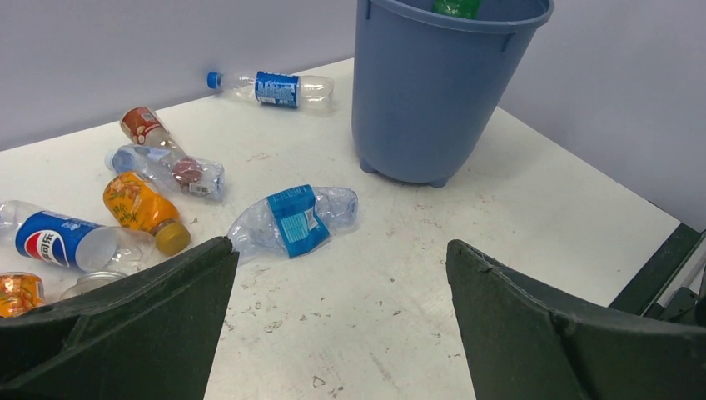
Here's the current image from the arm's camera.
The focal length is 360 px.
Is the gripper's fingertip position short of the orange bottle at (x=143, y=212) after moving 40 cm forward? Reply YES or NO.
NO

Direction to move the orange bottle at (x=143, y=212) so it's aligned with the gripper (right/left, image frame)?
right

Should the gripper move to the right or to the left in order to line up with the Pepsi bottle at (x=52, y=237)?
left

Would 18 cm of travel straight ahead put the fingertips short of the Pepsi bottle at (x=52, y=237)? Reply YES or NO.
NO

